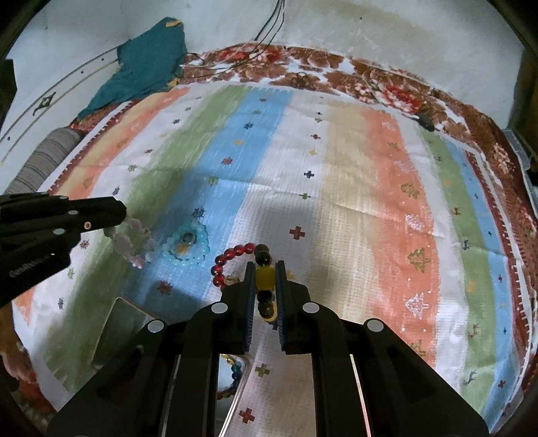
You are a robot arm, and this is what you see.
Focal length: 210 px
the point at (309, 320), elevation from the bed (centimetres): 15.3
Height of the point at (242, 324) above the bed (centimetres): 15.3
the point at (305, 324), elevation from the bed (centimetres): 15.1
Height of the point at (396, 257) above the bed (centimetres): 0.0
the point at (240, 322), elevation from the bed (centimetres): 15.2
